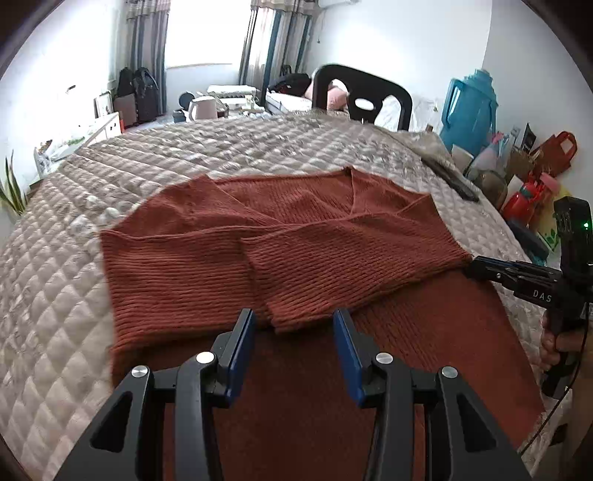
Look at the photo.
Measure the point at (162, 157) to the point at (456, 162), straight line. (in cm)
approx 67.0 centimeters
Find the difference in distance from the camera, the point at (456, 162) versus the point at (192, 211). (in cm)
The point at (456, 162) sits 27.4 centimeters further back.
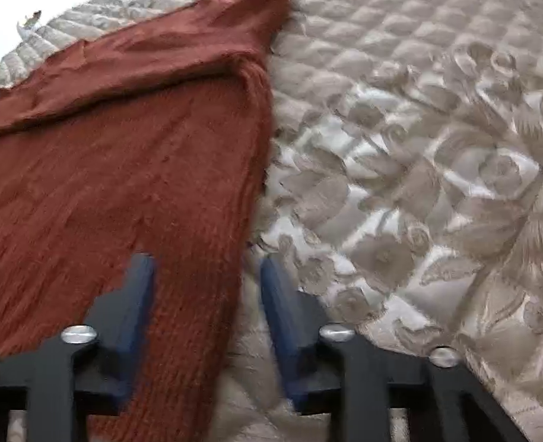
Measure the point at (324, 240) to the point at (117, 21), straight line. (in cm)
approx 44.3 centimeters
Find the difference in distance from the camera, the point at (16, 40) versus the point at (35, 63). (in cm)
The point at (16, 40) sits 115.3 centimeters further back.
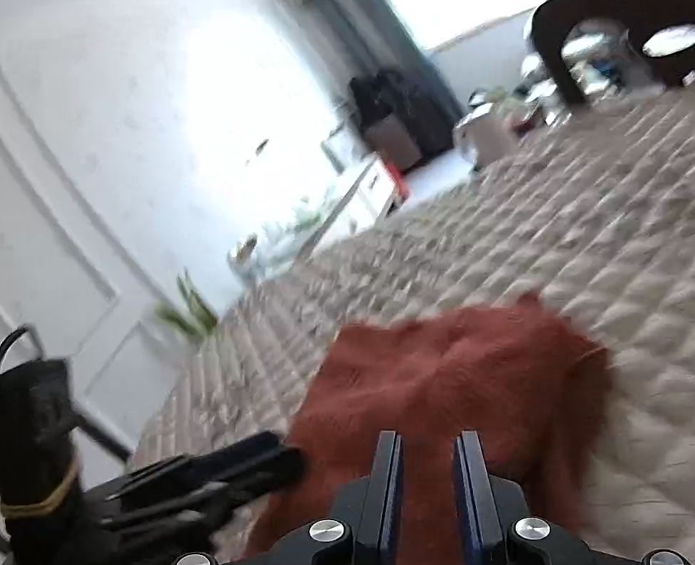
Measure the point at (474, 82) to the point at (438, 80), straight line. (in cm)
approx 35.5 centimeters
Find the difference in distance from the camera, the point at (474, 82) versus the point at (384, 504). (in cm)
The point at (474, 82) sits 377.8 centimeters further back.
